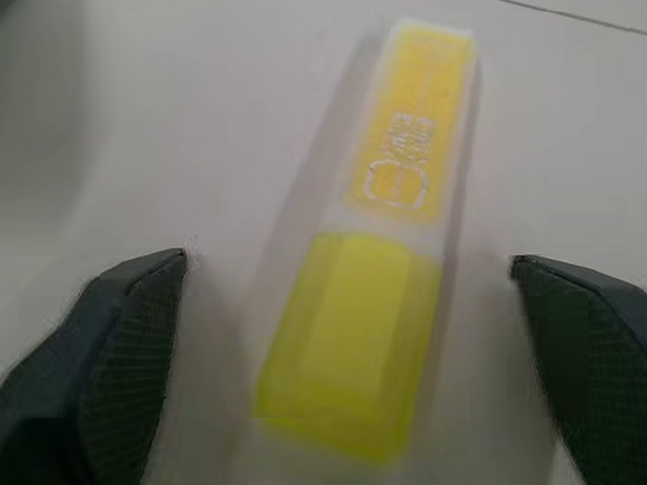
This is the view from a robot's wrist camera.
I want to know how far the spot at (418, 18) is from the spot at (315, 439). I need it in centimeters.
13.9 centimeters
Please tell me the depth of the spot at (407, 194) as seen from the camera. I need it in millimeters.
100 millimeters
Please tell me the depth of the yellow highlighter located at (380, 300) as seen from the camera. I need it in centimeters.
8.6 centimeters
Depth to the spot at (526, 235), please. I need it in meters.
0.113 meters
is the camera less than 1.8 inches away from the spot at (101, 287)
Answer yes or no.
no
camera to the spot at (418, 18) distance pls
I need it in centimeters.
16.6 centimeters
